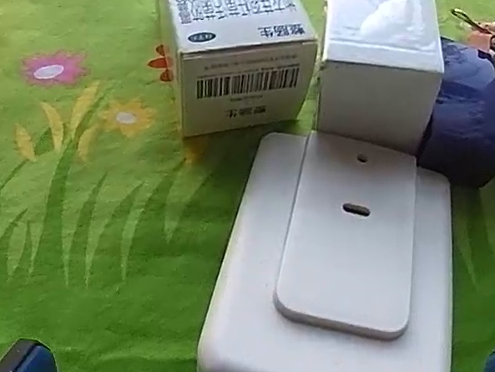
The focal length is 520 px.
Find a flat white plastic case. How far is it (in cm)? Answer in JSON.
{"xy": [330, 306], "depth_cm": 11.9}
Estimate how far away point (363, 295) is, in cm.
12.2
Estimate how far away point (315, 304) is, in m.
0.12
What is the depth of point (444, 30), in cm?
20.7
